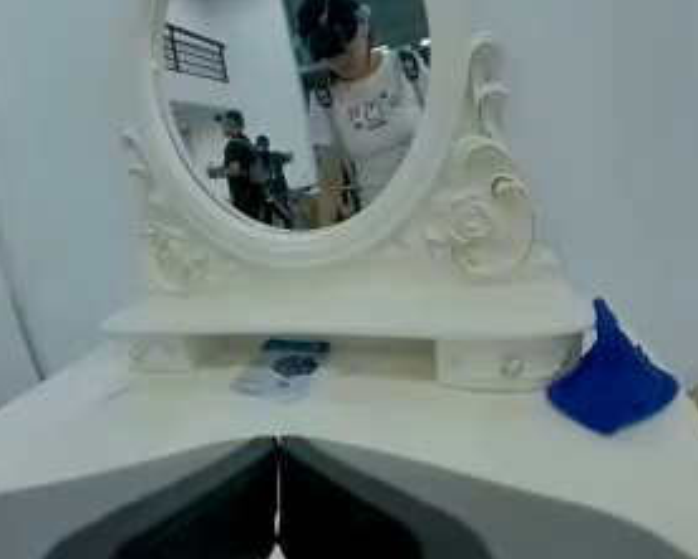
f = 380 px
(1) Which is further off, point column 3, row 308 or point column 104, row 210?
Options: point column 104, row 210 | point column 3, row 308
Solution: point column 3, row 308
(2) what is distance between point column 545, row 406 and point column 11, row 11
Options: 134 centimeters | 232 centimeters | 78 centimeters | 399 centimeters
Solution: 134 centimeters
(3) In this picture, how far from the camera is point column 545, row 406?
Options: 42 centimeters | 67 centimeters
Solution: 42 centimeters
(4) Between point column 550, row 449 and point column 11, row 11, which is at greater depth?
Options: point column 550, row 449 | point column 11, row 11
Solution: point column 11, row 11
